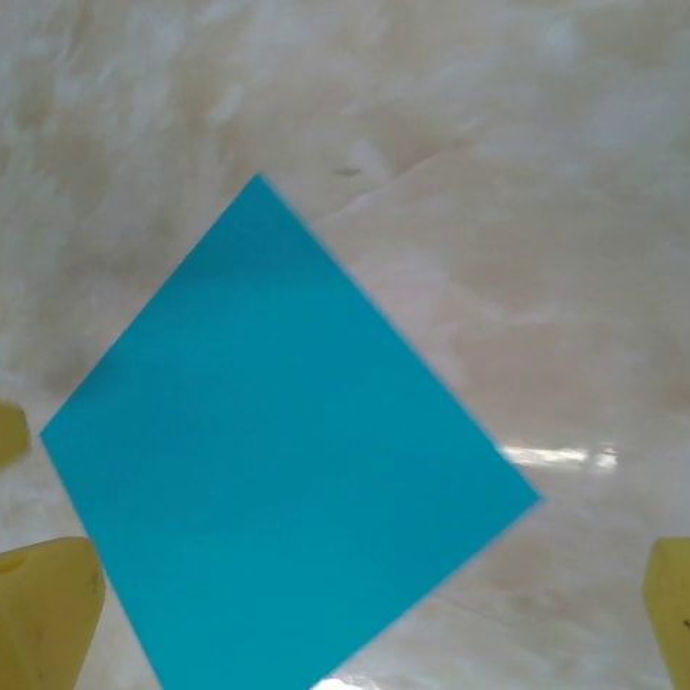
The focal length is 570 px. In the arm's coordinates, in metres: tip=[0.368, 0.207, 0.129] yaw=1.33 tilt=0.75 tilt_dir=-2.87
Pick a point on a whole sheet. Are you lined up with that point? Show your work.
Whole sheet: pixel (269, 460)
Where the gripper would land if lowered vertically: (508, 507)
Offset right in the picture ~ -0.098 m
Offset up in the picture ~ 0.015 m
Picture right, in the arm's axes = (cos(yaw), sin(yaw)) = (cos(1.33), sin(1.33)) = (0.238, 0.971)
Picture up, in the arm's axes = (-sin(yaw), cos(yaw)) = (-0.971, 0.238)
Move = offset right * picture right + offset up * picture up = -0.098 * (0.238, 0.971) + 0.015 * (-0.971, 0.238) = (-0.038, -0.092) m
New position = tip + move = (0.368, 0.207) + (-0.038, -0.092) = (0.330, 0.115) m
Length of the move = sqrt((-0.038)**2 + (-0.092)**2) = 0.100 m
Lined up (within 0.02 m)? 0.100 >= 0.02, so no
